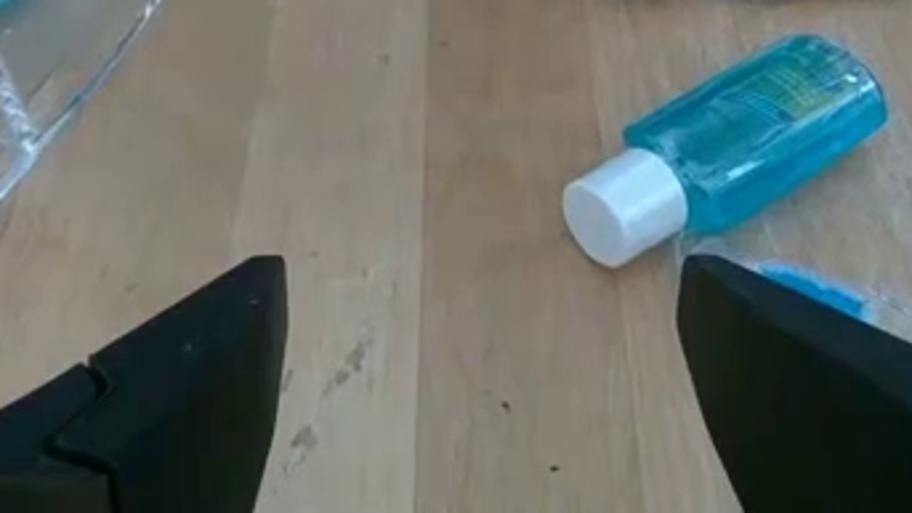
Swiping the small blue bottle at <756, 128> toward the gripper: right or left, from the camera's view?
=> left
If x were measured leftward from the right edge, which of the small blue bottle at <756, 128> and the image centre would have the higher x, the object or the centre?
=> the centre
